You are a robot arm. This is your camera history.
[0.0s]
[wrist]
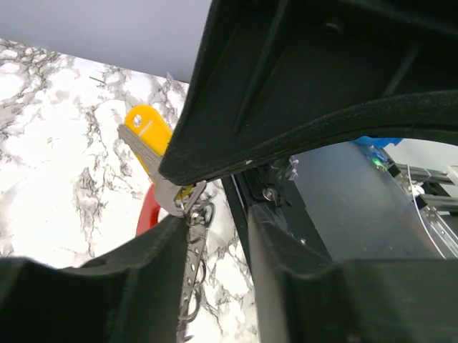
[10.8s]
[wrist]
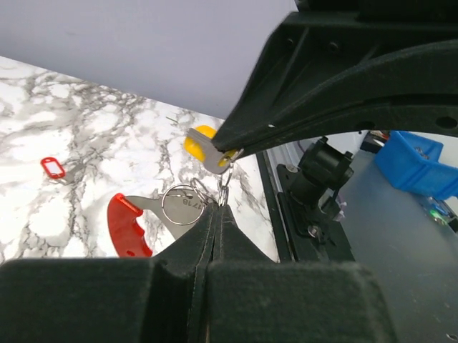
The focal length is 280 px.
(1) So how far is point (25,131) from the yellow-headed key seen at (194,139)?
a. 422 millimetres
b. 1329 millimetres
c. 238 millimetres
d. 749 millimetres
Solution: a
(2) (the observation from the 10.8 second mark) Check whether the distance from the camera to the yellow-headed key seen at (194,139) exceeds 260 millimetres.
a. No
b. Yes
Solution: a
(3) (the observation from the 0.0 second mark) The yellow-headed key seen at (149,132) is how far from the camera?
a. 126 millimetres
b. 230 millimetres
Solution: a
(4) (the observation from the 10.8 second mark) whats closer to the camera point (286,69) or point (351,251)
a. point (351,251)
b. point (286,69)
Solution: b
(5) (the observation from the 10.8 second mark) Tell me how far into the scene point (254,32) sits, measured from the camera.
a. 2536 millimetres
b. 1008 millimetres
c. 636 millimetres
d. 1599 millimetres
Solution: c
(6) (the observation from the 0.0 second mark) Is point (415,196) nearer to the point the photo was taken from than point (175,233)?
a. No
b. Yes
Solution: a
